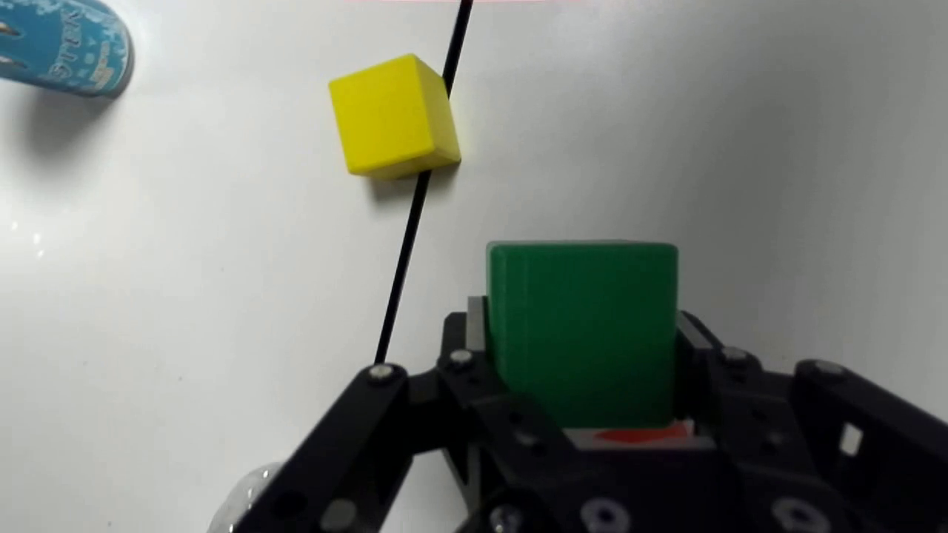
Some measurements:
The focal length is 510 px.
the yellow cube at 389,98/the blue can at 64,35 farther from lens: the blue can
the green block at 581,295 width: 4.9 centimeters
